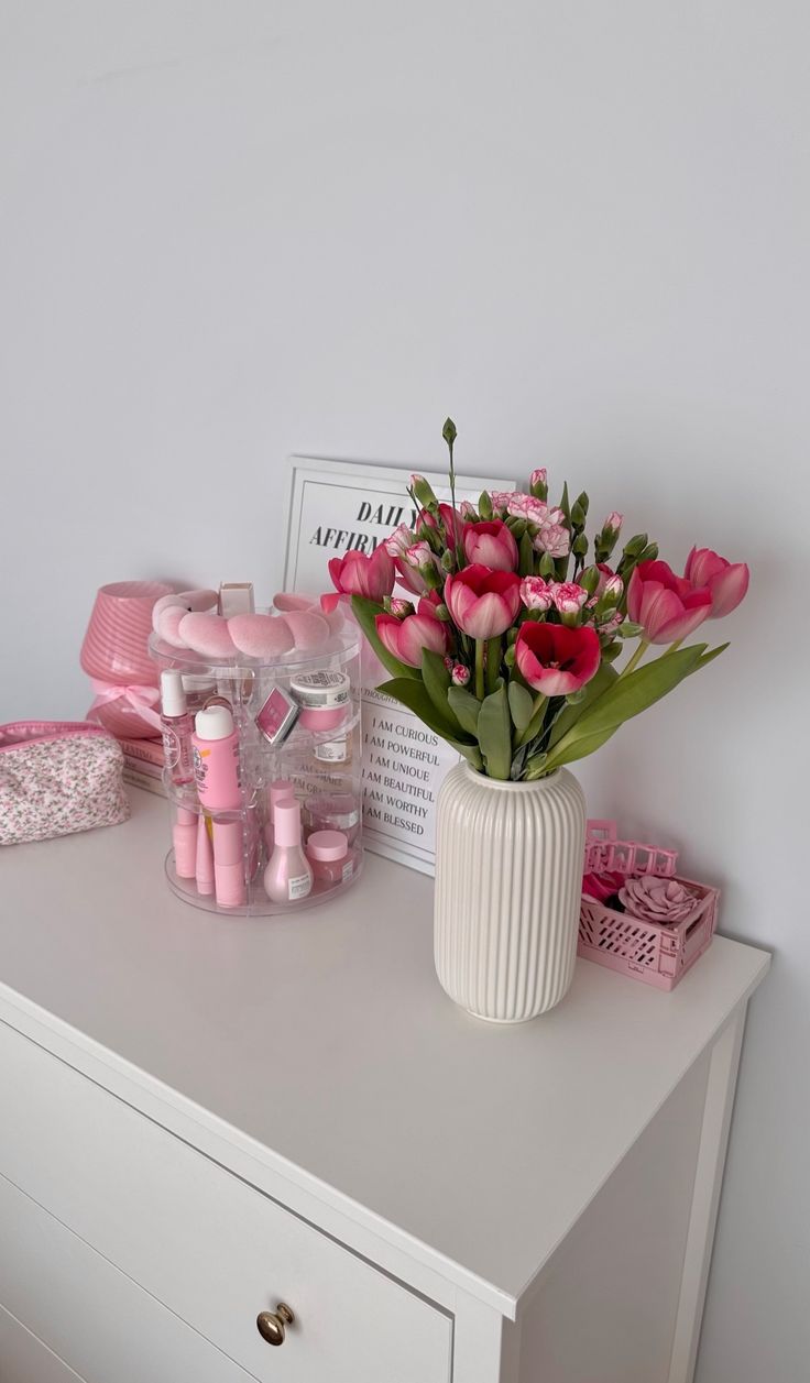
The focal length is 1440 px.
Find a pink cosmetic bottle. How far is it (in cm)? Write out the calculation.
Position in the image: (176, 727)
Opposite edges: (168, 668), (182, 786)
Apparent size = √((182 - 168)² + (786 - 668)²) = 119 px
True size ≈ 11.6 cm
Depth = focal length · true size / apparent size = 1440 · 11.6 / 119 = 140.4 cm
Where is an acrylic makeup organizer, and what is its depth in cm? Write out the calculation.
Position in the image: (274, 764)
Opposite edges: (269, 915), (280, 658)
Apparent size = √((280 - 269)² + (915 - 658)²) = 257 px
True size ≈ 25.2 cm
Depth = focal length · true size / apparent size = 1440 · 25.2 / 257 = 141.2 cm
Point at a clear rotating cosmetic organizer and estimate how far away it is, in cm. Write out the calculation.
Position in the image: (263, 778)
Opposite edges: (258, 915), (265, 663)
Apparent size = √((265 - 258)² + (915 - 663)²) = 252 px
True size ≈ 24.4 cm
Depth = focal length · true size / apparent size = 1440 · 24.4 / 252 = 139.4 cm
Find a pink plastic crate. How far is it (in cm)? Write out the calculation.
Position in the image: (633, 932)
Opposite edges: (590, 822), (676, 984)
Apparent size = √((676 - 590)² + (984 - 822)²) = 183 px
True size ≈ 16.3 cm
Depth = focal length · true size / apparent size = 1440 · 16.3 / 183 = 128.3 cm
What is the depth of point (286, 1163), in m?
1.08
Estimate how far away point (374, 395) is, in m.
1.43
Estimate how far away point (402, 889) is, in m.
1.43
